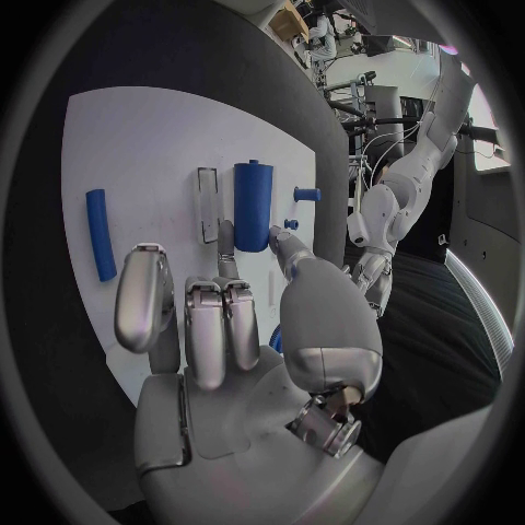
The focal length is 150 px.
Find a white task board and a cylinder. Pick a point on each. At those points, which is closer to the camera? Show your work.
White task board: pixel (144, 147), depth: about 8.5 cm
Cylinder: pixel (252, 199), depth: about 11.9 cm
Comparison: 8.5 < 11.9
Closer to the camera: white task board
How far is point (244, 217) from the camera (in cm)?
12.4
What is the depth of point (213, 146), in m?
0.129
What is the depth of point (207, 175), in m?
0.119
